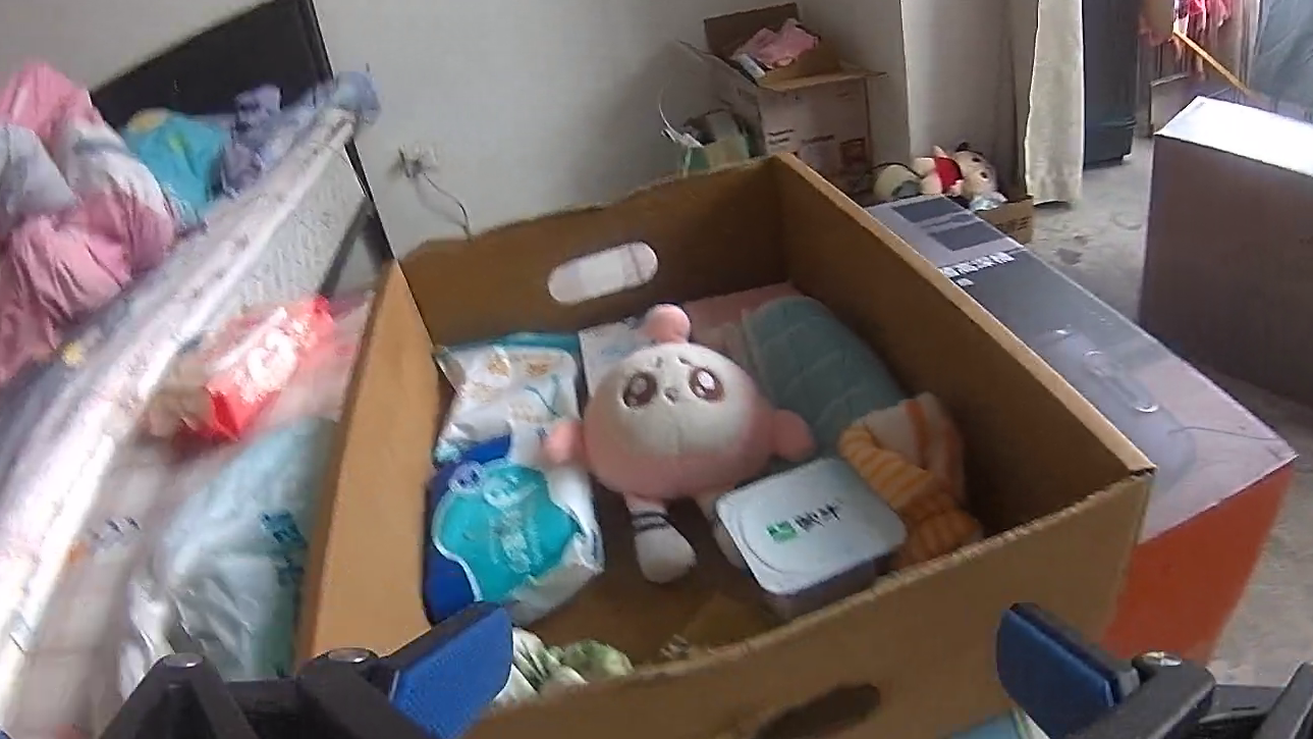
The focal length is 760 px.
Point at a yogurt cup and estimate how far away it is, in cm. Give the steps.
Location: (808, 540)
Edges: (747, 565), (880, 498)
Size in the image = sqrt((880 - 747)^2 + (565 - 498)^2) = 149 px
True size: about 6.2 cm
Distance from the camera = focal length * true size / size in the image = 760 * 6.2 / 149 = 31.6 cm
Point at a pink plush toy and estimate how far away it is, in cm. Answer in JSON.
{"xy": [675, 413], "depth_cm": 37.6}
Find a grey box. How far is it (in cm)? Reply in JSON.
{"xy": [1302, 270], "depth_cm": 94.2}
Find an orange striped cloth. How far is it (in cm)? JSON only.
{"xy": [910, 464], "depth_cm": 31.2}
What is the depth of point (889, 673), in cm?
24.7
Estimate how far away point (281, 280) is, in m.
1.136
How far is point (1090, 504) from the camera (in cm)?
22.8
